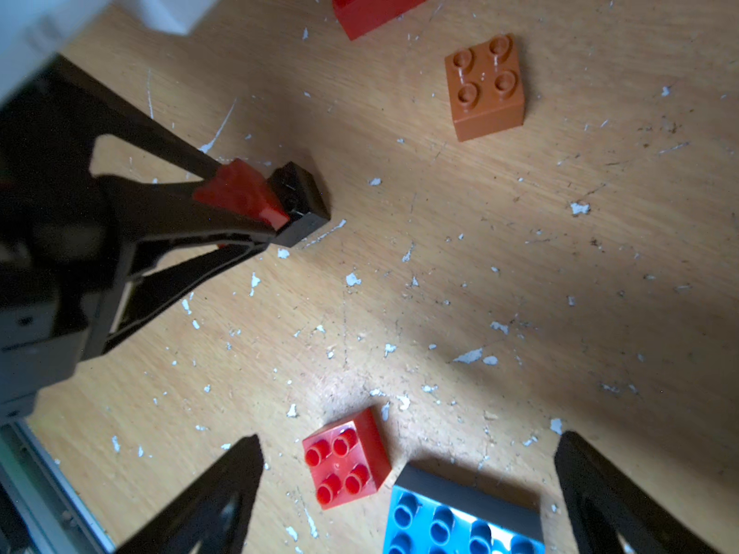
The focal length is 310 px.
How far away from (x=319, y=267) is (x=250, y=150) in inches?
3.61

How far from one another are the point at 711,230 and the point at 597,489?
0.11 meters

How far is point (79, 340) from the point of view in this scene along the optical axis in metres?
0.10

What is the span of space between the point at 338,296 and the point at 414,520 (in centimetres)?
10.5

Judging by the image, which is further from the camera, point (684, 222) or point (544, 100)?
point (544, 100)

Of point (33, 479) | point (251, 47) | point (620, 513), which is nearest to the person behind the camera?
point (620, 513)

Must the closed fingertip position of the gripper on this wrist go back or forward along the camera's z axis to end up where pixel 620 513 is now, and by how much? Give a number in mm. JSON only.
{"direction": "back", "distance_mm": 30}

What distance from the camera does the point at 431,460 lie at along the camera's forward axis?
0.15 meters

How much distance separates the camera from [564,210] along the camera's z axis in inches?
5.30

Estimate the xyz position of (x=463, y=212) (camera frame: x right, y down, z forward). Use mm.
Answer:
(48, -31, 153)

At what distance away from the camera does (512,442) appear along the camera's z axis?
137 mm

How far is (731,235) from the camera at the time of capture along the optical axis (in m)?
0.11

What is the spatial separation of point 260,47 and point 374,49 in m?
0.09

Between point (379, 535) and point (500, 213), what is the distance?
16.3cm

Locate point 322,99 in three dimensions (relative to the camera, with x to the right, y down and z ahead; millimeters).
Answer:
(-28, -101, 193)

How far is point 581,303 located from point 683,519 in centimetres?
8.5

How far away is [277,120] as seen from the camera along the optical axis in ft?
0.67

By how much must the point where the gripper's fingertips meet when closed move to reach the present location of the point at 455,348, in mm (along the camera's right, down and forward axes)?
(32, -17, 55)

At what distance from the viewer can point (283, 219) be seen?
16.3 cm

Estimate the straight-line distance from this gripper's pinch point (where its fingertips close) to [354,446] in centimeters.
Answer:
6.0

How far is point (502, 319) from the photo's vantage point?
0.466 ft

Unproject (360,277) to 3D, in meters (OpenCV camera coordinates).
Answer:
(-0.004, 0.000, 0.173)

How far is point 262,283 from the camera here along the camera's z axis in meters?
0.20

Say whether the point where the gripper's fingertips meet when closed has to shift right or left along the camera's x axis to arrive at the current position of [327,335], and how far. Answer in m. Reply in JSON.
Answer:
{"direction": "left", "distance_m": 0.033}

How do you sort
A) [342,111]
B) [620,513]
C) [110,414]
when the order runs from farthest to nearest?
[110,414], [342,111], [620,513]

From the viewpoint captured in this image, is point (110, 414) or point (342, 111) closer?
point (342, 111)

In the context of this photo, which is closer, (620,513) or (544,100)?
(620,513)
